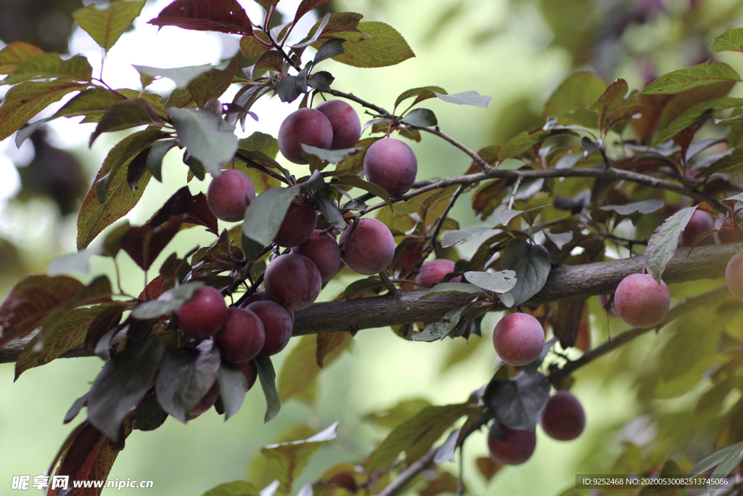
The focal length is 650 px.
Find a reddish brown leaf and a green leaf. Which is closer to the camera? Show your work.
Reddish brown leaf: pixel (188, 209), depth ≈ 34.7 cm
Green leaf: pixel (372, 46), depth ≈ 40.7 cm
Compare the depths: 34.7 < 40.7
Answer: reddish brown leaf
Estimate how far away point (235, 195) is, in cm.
32.1
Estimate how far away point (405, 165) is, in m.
0.37
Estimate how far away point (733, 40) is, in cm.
39.1
